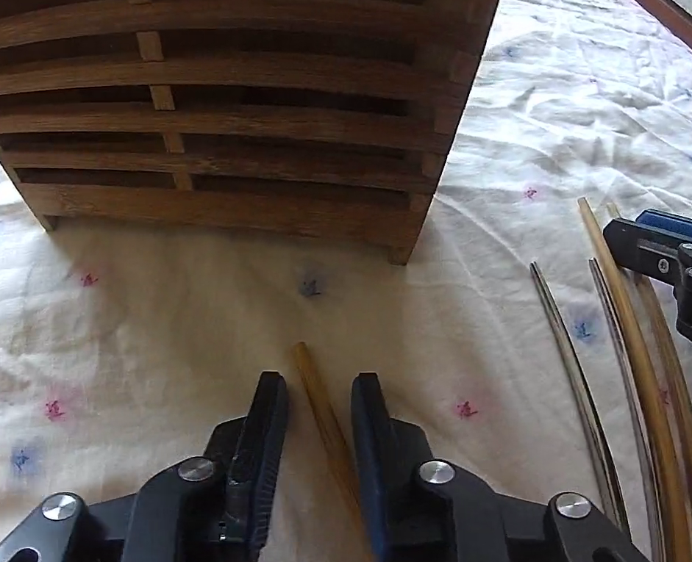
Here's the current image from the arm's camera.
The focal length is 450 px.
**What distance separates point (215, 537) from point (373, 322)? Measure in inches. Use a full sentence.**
Measured in 3D, the distance from point (215, 537) to point (373, 322) is 3.4 inches.

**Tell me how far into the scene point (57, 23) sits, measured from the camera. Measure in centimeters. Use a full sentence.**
The camera is separated from point (57, 23) by 7.6 centimeters.

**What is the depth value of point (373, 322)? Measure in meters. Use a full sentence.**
Looking through the camera, point (373, 322) is about 0.140 meters away.

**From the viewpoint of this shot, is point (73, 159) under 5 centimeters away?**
nope

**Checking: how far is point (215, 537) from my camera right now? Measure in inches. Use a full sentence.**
The z-distance from the camera to point (215, 537) is 2.7 inches.

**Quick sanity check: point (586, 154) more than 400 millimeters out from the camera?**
nope

